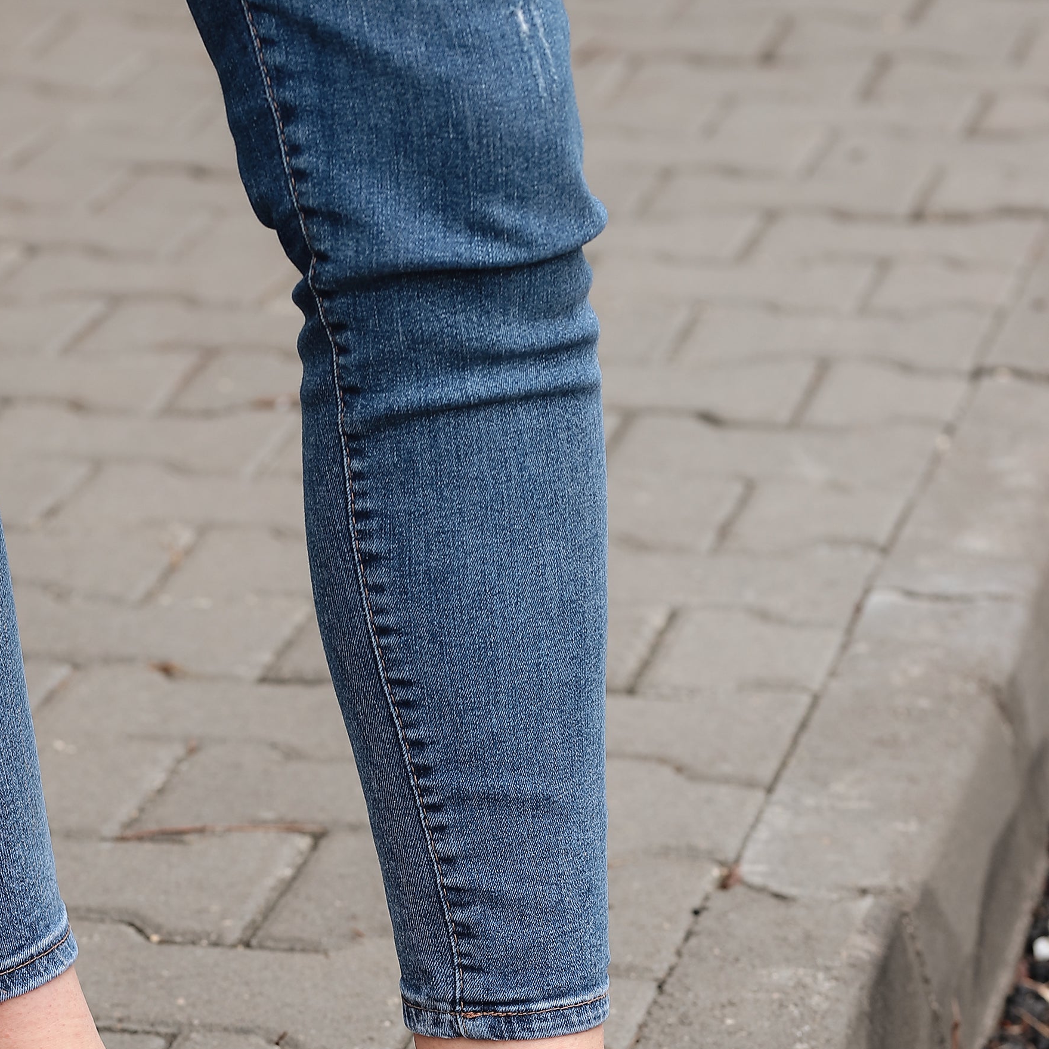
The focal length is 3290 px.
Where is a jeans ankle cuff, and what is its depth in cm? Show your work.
Pixel: (509, 1019)
Edges: (405, 1023), (607, 1014)
Size in pixels = √((607 - 405)² + (1023 - 1014)²) = 202 px
Physical size ≈ 9.0 cm
Distance from the camera = focal length × physical size / size in pixels = 3290 × 9.0 / 202 = 146.6 cm
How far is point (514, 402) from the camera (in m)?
1.395
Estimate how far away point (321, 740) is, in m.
2.125
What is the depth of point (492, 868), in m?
1.438
